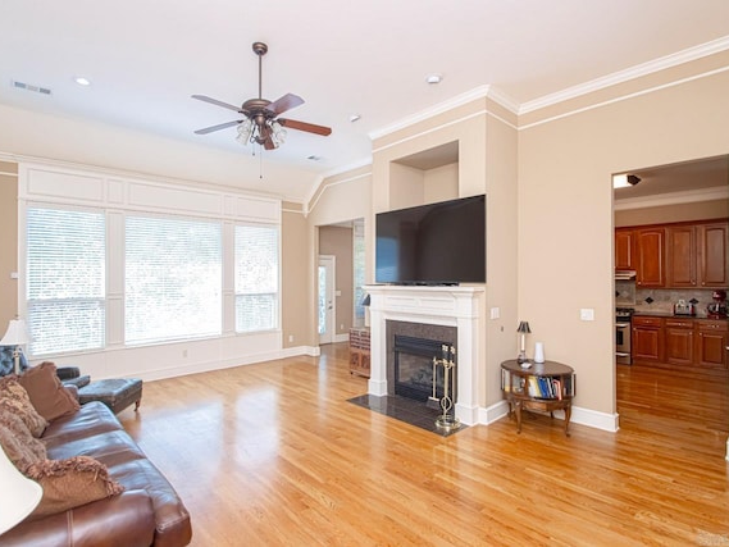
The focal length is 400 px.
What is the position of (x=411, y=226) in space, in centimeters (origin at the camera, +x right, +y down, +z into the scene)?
(57, -58, 491)

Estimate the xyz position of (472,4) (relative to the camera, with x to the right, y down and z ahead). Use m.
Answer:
(0.78, -1.96, 2.94)

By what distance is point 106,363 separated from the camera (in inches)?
223

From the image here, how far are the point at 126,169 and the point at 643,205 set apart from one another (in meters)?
8.96

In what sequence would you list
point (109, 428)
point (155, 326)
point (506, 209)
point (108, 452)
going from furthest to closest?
point (155, 326)
point (506, 209)
point (109, 428)
point (108, 452)

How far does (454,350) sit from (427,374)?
0.63 meters

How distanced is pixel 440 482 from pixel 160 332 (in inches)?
197

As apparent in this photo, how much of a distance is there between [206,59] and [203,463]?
3584 millimetres

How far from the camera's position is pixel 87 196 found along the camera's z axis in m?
5.50

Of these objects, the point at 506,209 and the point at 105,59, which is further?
the point at 506,209

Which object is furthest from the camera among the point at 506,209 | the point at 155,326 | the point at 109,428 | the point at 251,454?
the point at 155,326

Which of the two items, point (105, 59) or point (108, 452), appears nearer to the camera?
point (108, 452)

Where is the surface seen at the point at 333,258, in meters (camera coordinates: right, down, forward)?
(-0.73, -0.36, 9.27)

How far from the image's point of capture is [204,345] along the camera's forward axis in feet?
21.8

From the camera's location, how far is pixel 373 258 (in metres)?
5.57

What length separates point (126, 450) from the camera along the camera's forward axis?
101 inches

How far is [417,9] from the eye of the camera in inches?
117

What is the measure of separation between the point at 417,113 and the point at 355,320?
19.6 ft

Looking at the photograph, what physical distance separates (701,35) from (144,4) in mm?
4418

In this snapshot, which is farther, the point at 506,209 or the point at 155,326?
the point at 155,326

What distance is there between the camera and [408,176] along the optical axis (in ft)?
17.8

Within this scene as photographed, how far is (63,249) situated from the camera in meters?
5.35

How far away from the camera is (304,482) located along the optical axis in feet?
9.97
